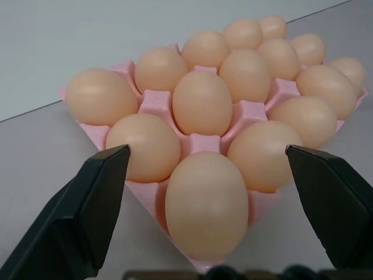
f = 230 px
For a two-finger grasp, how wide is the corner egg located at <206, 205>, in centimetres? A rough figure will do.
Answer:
3 centimetres
